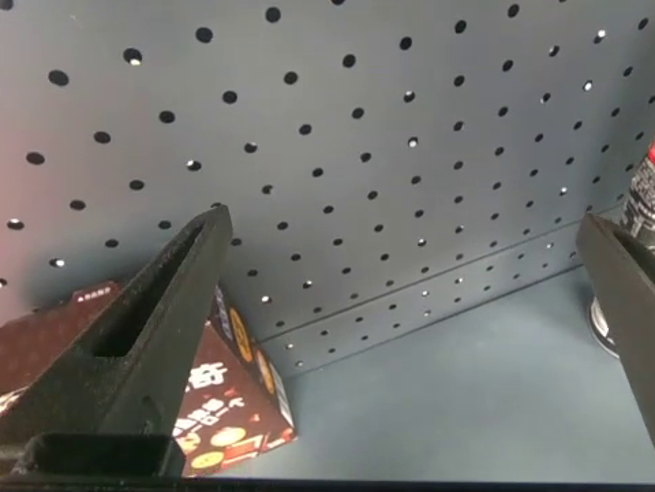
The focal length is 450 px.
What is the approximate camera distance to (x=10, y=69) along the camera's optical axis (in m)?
0.152

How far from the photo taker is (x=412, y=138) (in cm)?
21.8

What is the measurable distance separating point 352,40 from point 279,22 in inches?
1.17

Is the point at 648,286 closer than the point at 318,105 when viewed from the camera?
Yes

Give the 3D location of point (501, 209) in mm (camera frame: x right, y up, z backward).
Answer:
(110, 23, -271)

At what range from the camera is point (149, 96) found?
0.169 meters

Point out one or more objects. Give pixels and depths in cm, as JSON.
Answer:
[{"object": "brown snack box", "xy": [217, 397], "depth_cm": 22.8}]

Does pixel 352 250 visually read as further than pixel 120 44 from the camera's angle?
Yes

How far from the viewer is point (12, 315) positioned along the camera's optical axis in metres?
0.218

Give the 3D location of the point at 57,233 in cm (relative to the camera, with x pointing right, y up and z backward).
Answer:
(-11.2, 0.5, -19.6)

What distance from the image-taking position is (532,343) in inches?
12.15

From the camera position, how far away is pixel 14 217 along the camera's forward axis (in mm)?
187

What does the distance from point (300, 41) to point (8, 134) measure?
10.8cm

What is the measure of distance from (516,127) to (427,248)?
8.7 centimetres

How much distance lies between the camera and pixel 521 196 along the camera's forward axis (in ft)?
0.877

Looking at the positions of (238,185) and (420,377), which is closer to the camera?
(238,185)

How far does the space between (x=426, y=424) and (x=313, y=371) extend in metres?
0.089

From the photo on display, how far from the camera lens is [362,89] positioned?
191 mm
